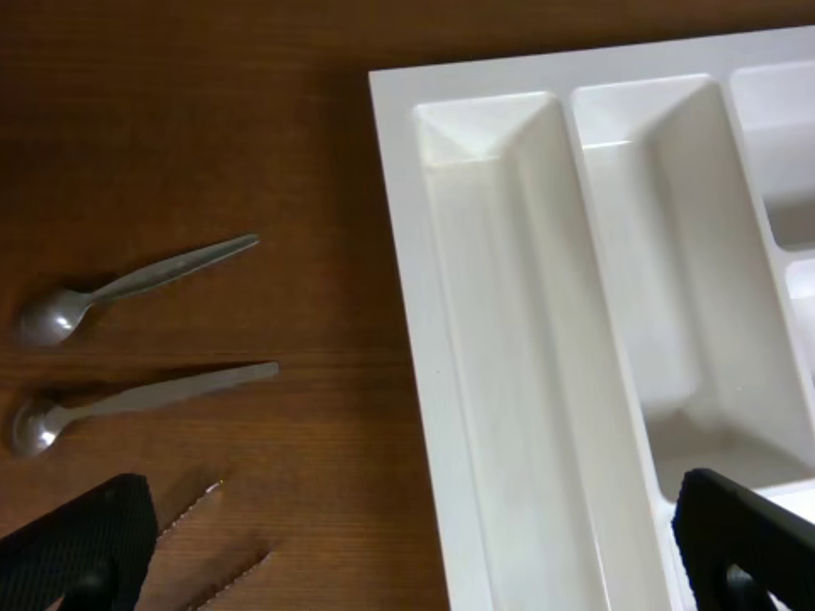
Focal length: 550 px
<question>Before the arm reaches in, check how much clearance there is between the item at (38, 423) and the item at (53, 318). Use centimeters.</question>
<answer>3 centimeters</answer>
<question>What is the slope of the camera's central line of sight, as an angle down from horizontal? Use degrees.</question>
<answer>78°</answer>
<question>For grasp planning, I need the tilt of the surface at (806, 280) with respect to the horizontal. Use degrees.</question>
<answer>73°</answer>
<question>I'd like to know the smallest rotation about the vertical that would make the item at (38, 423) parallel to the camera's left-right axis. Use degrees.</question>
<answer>19°</answer>
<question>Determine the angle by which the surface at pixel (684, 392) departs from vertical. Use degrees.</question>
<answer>89°</answer>
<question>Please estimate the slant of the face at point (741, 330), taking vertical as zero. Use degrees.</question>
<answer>12°</answer>
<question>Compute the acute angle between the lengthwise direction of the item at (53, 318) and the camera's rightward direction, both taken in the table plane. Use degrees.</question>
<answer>26°</answer>
